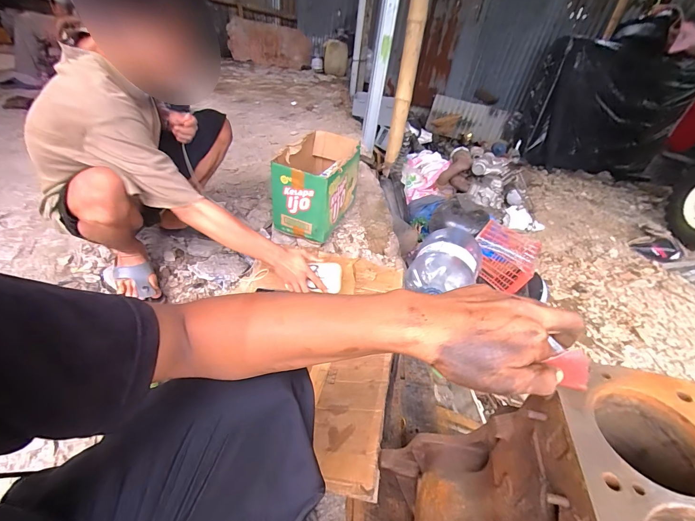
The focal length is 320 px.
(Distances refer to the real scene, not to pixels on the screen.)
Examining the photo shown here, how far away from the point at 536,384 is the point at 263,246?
2.145 feet

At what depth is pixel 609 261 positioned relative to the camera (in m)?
2.234

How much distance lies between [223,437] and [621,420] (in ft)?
1.248

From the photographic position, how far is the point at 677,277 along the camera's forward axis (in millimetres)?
2117

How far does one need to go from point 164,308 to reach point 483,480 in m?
0.458

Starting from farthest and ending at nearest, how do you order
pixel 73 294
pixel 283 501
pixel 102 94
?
1. pixel 102 94
2. pixel 283 501
3. pixel 73 294

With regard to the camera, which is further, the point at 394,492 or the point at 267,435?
the point at 394,492

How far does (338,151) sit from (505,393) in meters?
1.213

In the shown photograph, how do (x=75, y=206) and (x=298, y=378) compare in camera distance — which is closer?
(x=298, y=378)

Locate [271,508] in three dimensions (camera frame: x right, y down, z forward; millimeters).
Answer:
(-77, 251, 332)

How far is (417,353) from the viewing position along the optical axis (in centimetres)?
26.4

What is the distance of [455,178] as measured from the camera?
1831 mm

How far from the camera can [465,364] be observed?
0.835ft

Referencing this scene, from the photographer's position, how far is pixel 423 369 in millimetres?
840

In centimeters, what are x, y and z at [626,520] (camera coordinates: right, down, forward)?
(17.9, 16.7, 21.7)

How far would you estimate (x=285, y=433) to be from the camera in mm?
340

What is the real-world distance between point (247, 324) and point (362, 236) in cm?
103.9

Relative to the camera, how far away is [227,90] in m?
2.322

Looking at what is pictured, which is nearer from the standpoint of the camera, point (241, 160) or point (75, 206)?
point (75, 206)

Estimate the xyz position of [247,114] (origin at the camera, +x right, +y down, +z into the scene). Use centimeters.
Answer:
(-65.7, -95.9, 208.2)

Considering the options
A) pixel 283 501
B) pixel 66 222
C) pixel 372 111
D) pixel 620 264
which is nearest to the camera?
pixel 283 501

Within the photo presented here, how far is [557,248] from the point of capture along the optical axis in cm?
233.6

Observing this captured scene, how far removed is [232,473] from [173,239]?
0.945 meters
